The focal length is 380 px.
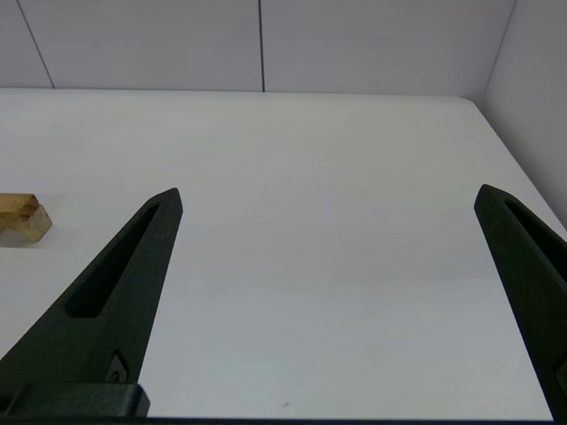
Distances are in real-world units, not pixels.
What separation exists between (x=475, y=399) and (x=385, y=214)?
207 millimetres

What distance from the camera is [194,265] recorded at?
37.9 cm

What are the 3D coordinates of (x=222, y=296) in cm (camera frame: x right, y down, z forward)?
(-5.5, 7.6, 34.8)

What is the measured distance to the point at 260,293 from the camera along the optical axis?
349 mm

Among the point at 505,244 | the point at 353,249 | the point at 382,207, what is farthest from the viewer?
the point at 382,207

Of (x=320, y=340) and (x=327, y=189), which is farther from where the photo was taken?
(x=327, y=189)

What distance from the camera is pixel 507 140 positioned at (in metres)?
0.578

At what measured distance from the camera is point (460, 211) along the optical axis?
426mm

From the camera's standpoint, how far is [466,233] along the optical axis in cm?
39.9

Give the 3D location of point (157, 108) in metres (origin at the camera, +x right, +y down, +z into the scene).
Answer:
(-0.211, -0.176, 0.647)

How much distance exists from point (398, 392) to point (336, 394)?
0.045 meters

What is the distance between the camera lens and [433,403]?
267 mm

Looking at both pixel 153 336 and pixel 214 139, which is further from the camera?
pixel 214 139

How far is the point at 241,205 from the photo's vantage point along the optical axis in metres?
0.448

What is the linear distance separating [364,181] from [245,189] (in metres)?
0.148

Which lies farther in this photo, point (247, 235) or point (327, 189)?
point (327, 189)

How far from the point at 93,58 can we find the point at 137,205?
0.358m

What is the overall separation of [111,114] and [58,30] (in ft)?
0.523

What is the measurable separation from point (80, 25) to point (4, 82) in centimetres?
20.4

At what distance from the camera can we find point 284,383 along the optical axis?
0.283 meters

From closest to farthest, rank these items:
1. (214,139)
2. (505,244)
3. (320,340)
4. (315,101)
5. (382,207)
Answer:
(505,244) → (320,340) → (382,207) → (214,139) → (315,101)

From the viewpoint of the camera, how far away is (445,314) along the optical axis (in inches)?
12.74

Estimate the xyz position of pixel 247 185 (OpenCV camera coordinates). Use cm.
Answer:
(-4.5, -3.4, 47.8)
